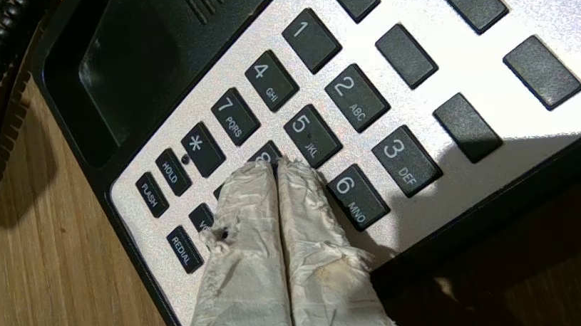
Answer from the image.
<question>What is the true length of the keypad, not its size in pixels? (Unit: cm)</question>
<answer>1.5 cm</answer>
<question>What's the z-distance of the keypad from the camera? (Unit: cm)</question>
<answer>11.6 cm</answer>
